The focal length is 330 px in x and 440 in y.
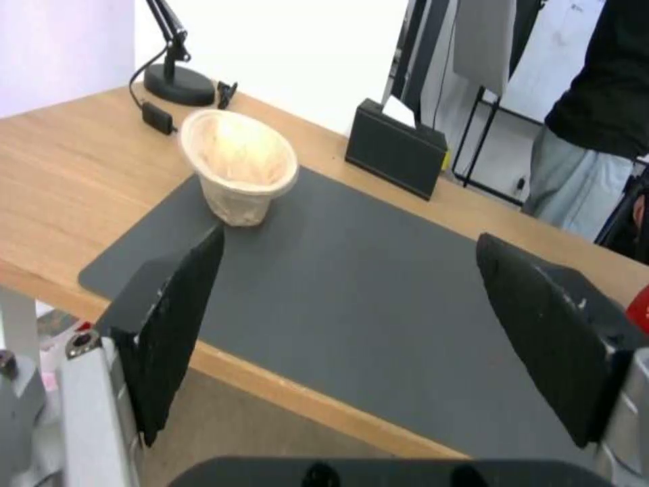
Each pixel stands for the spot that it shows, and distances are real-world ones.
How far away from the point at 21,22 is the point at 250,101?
44.2 centimetres

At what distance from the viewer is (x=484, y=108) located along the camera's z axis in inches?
99.98

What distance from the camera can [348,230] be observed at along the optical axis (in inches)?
19.62

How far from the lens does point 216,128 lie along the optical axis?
0.473 metres

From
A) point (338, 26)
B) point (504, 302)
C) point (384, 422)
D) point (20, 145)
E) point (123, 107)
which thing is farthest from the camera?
point (338, 26)

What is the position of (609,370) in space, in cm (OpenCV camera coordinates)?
(6.6, 2.1, 7.5)

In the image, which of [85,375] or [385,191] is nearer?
[85,375]

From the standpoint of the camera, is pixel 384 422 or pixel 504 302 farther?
pixel 384 422

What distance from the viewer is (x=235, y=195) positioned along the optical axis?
1.173 feet

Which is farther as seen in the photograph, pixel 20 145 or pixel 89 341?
pixel 20 145

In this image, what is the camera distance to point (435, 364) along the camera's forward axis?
1.170ft

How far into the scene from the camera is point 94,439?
0.201 feet

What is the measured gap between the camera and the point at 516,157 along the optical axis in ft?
8.752

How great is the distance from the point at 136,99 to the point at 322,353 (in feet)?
1.564

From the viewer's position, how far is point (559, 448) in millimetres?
324

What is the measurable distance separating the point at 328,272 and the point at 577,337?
0.336 m

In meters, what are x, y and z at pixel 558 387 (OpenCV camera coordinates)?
(0.065, 0.029, 0.090)

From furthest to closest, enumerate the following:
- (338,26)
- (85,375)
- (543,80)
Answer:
(543,80), (338,26), (85,375)

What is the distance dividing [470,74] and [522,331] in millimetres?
2041

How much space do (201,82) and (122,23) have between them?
31.3 cm

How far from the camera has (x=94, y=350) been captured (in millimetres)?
74

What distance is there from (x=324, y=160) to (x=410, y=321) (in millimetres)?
355

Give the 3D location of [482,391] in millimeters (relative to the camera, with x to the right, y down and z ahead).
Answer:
(168, 114, 347)
